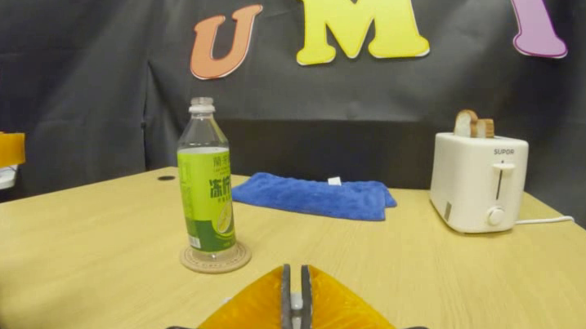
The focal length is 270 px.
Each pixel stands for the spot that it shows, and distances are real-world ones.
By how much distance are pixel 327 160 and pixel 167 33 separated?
3.616 feet

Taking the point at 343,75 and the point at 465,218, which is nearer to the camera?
the point at 465,218

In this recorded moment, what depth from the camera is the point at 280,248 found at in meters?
0.341

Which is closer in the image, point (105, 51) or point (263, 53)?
point (263, 53)

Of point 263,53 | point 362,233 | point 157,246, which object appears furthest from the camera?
point 263,53

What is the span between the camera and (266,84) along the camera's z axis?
0.832 m

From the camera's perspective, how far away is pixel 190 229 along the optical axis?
11.21 inches

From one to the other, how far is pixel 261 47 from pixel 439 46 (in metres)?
0.558

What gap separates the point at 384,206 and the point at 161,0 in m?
1.630

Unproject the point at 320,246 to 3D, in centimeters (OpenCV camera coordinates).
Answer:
(3.8, 12.5, 34.9)

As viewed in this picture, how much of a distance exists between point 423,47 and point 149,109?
3.995 feet

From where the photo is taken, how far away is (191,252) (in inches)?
12.23

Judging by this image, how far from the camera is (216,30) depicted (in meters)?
0.936

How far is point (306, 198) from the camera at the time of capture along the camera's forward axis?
53.9 centimetres

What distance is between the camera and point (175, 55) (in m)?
1.076

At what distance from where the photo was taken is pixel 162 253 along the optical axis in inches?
12.12

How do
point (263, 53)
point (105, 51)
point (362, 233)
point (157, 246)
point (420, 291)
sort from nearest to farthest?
point (420, 291)
point (157, 246)
point (362, 233)
point (263, 53)
point (105, 51)

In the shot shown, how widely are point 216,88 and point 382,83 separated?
61.0cm

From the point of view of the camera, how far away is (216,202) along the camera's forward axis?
11.00 inches

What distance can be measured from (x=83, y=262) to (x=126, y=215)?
207 mm

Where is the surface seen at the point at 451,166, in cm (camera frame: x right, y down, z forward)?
(26.7, 0.1, 39.9)

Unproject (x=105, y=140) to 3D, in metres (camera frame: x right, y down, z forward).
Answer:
(-0.878, -0.139, 1.030)
